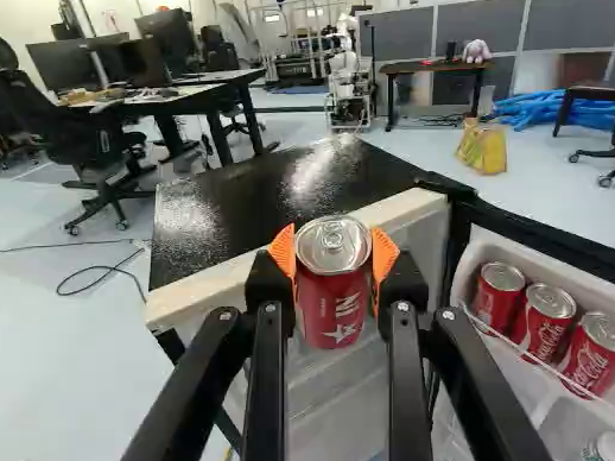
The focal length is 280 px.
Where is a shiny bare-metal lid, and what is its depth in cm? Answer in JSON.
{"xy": [333, 244], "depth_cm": 17.3}
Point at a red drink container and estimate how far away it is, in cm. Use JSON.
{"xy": [544, 319], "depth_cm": 34.4}
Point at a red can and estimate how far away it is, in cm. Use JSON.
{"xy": [604, 341], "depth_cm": 30.5}
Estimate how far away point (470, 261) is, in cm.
41.3
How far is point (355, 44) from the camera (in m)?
3.34
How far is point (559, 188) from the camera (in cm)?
189.9
